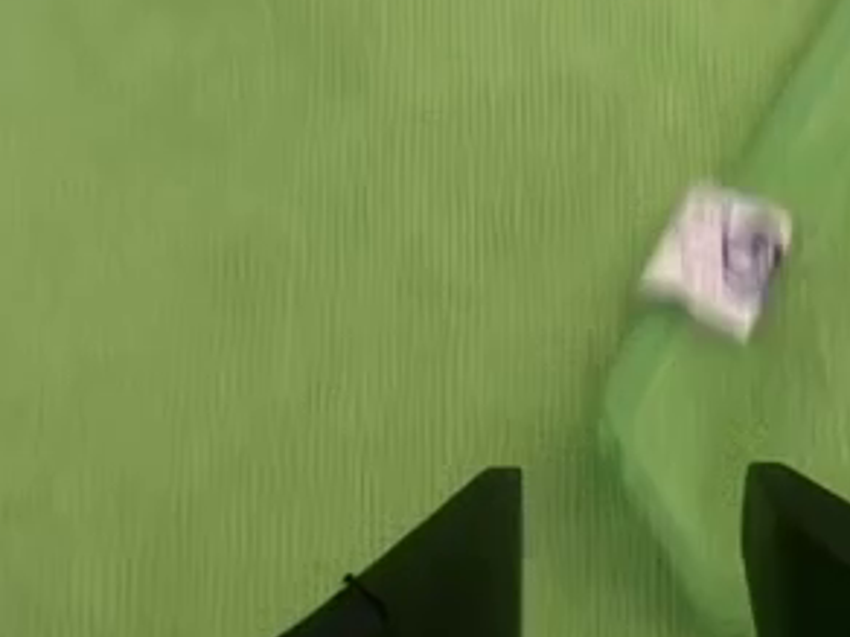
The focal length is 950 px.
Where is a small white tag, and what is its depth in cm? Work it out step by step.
Position in the image: (726, 239)
Edges: (671, 230), (770, 280)
Apparent size = sqrt((770 - 671)**2 + (280 - 230)**2) = 111 px
Real size ~ 1.8 cm
Distance from the camera = focal length * real size / apparent size = 950 * 1.8 / 111 = 15.4 cm
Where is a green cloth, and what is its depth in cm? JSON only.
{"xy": [164, 129], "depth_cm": 15.3}
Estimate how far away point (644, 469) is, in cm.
15.0
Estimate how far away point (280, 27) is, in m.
0.159
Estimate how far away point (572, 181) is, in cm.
15.9
